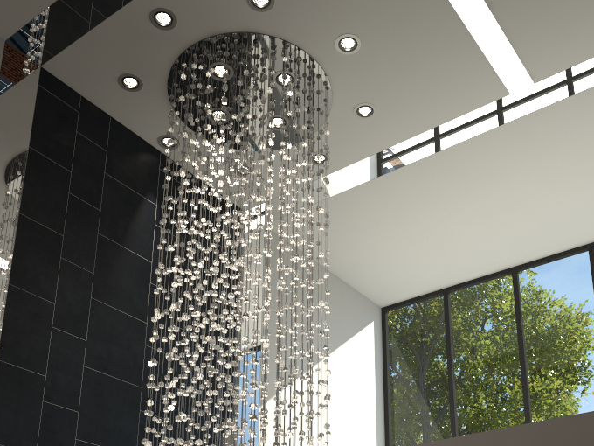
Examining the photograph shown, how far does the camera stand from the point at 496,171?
7.21m

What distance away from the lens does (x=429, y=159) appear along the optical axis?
709cm

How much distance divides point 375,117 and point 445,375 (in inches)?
132

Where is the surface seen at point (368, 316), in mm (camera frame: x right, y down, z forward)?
(867, 1113, 9205)

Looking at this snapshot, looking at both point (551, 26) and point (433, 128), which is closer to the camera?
point (551, 26)

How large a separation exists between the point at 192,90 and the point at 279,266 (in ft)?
5.24

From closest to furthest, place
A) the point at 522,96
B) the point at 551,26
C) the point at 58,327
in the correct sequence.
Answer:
1. the point at 58,327
2. the point at 551,26
3. the point at 522,96

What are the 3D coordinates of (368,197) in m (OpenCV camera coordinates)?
(0.69, -0.23, 7.58)

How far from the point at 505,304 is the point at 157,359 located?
4.23 meters

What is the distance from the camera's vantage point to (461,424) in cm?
810

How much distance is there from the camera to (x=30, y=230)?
560 centimetres

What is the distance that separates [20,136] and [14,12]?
816mm

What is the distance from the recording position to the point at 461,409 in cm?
820

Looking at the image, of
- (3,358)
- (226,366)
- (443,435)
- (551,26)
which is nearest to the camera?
(226,366)

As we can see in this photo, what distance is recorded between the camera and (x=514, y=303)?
331 inches

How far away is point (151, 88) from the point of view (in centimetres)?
645

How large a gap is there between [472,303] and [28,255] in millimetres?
5159

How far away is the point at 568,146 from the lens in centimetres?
689

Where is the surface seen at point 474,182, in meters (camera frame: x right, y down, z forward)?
(1.68, -0.37, 7.35)

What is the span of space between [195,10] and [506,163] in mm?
3029

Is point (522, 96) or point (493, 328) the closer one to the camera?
point (522, 96)

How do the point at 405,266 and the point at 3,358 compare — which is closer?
the point at 3,358

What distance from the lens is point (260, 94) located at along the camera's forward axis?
6.45 metres
